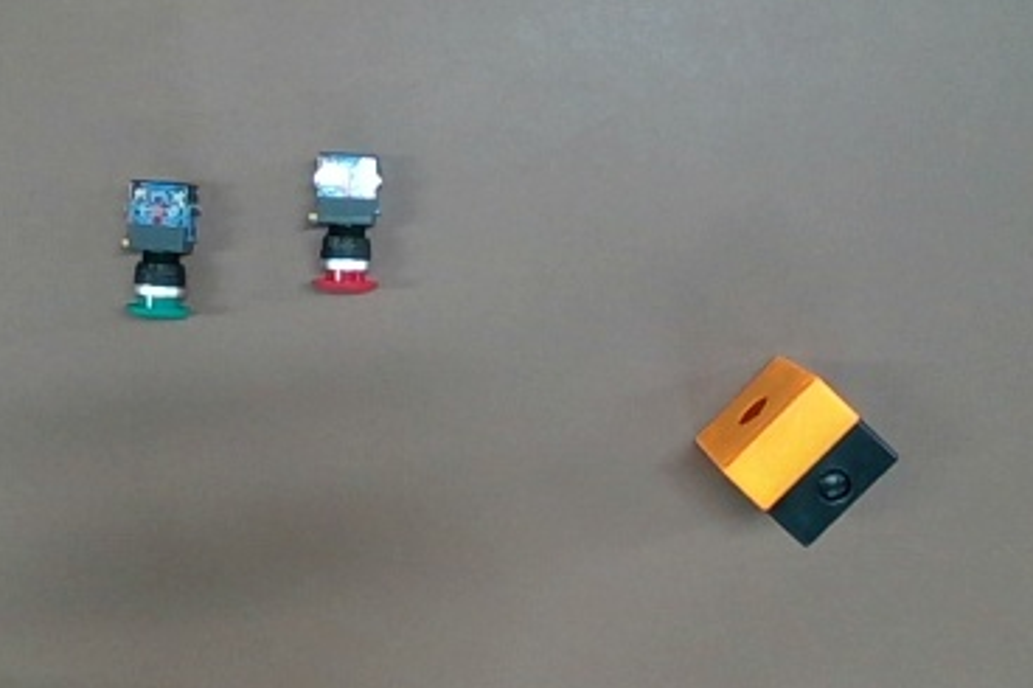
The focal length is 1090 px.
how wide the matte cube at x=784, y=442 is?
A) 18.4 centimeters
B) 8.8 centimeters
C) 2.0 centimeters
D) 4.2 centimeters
B
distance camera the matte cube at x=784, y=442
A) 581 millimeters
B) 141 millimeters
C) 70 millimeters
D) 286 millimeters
A
